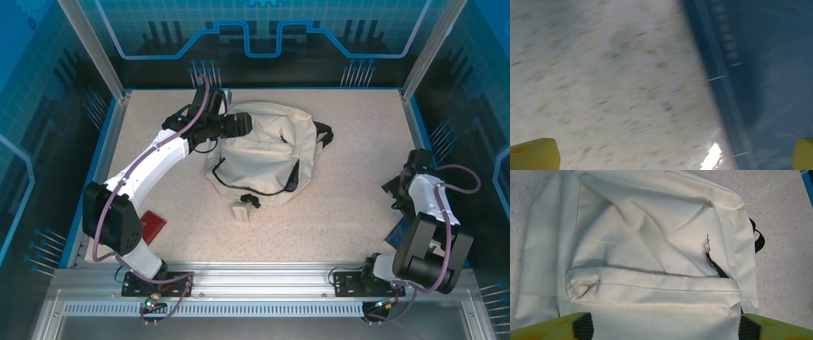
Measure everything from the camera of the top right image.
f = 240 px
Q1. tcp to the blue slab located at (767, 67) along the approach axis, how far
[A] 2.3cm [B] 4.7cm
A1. [B] 4.7cm

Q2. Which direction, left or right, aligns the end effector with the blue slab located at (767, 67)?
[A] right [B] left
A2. [A] right

